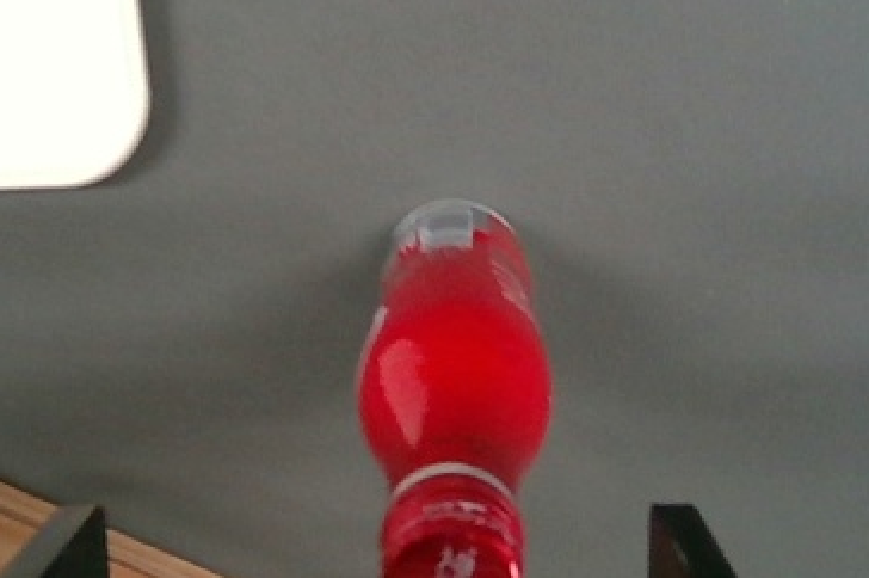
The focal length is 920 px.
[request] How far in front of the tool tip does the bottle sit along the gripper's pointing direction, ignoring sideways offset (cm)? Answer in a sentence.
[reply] Counting only the direction the gripper points, the bottle is ahead of the jaw tips by 6 cm.
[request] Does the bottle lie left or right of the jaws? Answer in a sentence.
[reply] To center on the bottle, the arm must translate right.
